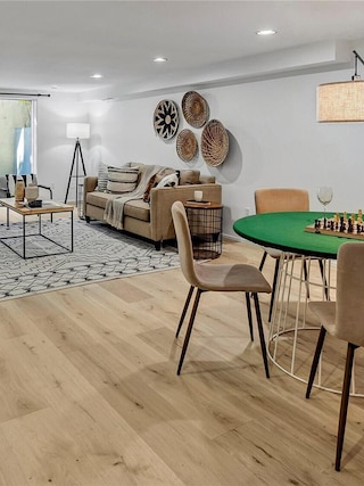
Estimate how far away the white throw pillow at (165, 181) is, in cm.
569.1
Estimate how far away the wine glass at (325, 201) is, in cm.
291.2
